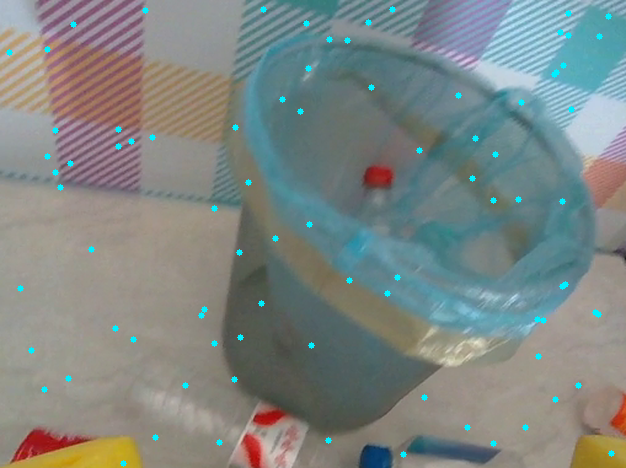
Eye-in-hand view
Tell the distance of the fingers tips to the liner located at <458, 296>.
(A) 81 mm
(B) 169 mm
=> B
